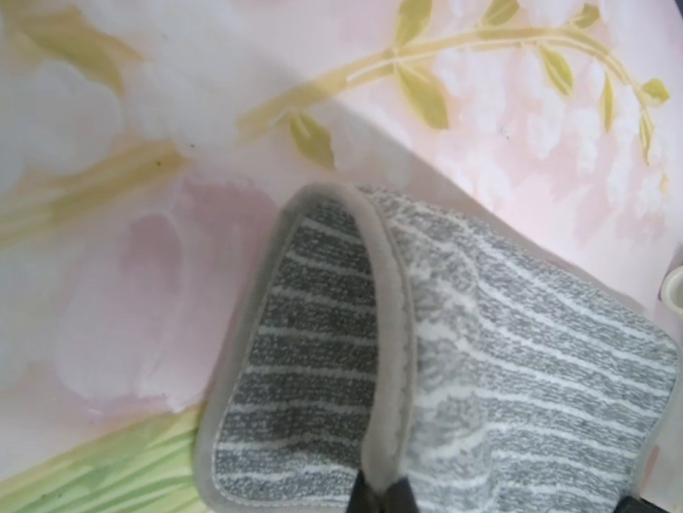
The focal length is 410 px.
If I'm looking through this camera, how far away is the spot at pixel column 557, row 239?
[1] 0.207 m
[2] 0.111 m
1
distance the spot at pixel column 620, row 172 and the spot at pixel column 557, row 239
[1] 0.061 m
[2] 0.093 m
1
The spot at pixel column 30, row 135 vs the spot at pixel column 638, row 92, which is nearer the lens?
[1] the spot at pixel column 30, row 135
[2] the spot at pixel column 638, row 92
1
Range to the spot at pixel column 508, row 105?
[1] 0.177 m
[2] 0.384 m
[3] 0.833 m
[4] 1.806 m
1
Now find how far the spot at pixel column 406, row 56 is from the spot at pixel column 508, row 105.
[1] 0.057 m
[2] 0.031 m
1
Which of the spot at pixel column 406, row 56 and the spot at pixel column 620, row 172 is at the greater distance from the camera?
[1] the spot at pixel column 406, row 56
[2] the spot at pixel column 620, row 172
2
